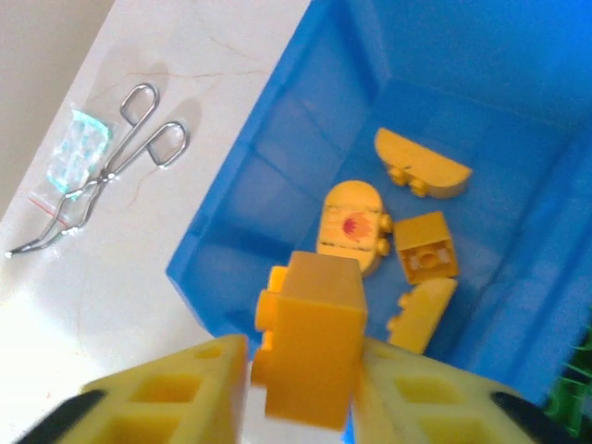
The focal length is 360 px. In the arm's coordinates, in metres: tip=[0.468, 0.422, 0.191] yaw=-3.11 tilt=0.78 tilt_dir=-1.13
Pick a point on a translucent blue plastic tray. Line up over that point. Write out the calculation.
Translucent blue plastic tray: at (484, 80)
Going straight down, the gripper lands at: (299, 351)
Error right in the image ≈ 0.071 m
Error up in the image ≈ 0.150 m
Image right, in the arm's axes = (cos(yaw), sin(yaw)) = (cos(-3.11), sin(-3.11)) = (-1.000, -0.032)
Image up, in the arm's axes = (-sin(yaw), cos(yaw)) = (0.032, -1.000)
Move = error right × image right + error up × image up = 0.071 × (-1.000, -0.032) + 0.150 × (0.032, -1.000) = (-0.066, -0.152) m
Goal = tip + move = (0.468, 0.422) + (-0.066, -0.152) = (0.402, 0.270) m
Length of the move = √((-0.066)² + (-0.152)²) = 0.166 m
Lined up before moving (within 0.02 m)? 0.166 ≥ 0.02, so no
